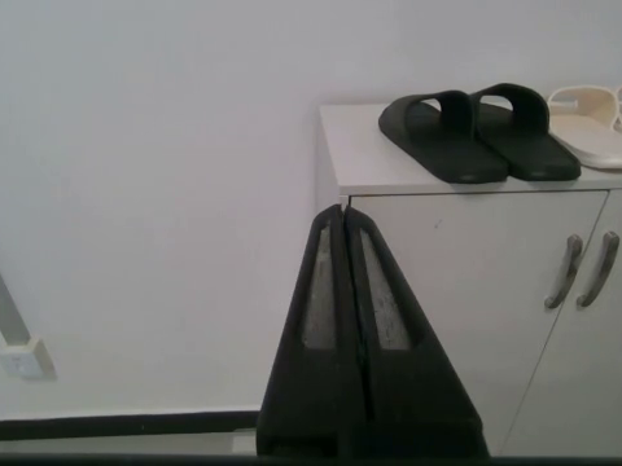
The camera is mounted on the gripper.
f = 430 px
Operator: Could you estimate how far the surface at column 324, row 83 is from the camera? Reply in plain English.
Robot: It's roughly 58.6 cm from the lens.
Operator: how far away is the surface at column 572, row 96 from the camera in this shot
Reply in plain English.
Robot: The surface at column 572, row 96 sits about 46.9 cm away.
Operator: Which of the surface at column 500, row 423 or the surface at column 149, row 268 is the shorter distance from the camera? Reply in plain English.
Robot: The surface at column 500, row 423, I think.
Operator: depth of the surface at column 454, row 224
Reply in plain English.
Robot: About 38.4 cm from the camera.
